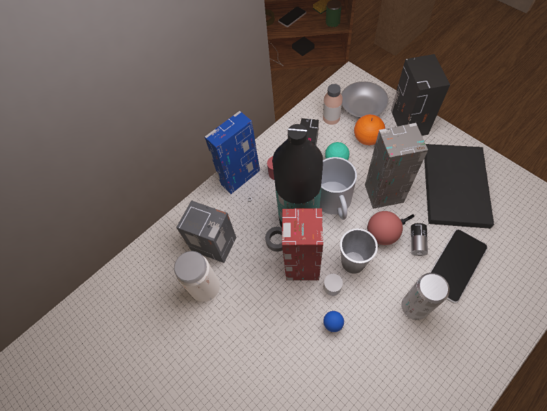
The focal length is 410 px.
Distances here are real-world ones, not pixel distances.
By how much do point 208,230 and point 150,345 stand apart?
25.7cm

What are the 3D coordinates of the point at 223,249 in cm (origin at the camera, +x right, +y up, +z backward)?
(-10.3, -9.0, -83.5)

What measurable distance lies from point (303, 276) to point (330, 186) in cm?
23.2

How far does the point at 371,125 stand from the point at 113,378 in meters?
0.75

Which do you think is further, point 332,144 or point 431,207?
point 332,144

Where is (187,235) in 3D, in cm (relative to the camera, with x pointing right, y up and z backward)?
(-17.0, -6.0, -80.2)

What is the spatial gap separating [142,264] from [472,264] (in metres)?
0.69

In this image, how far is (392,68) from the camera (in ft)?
7.39

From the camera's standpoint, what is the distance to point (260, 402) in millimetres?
741

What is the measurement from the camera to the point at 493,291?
0.81 meters

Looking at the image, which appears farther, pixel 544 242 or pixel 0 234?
pixel 0 234

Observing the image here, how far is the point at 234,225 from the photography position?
2.991 feet

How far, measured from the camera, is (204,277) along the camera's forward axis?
73.6 cm

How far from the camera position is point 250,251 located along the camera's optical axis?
2.885 feet

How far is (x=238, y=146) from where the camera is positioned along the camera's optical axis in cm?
84.1

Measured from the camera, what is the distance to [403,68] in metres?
0.90
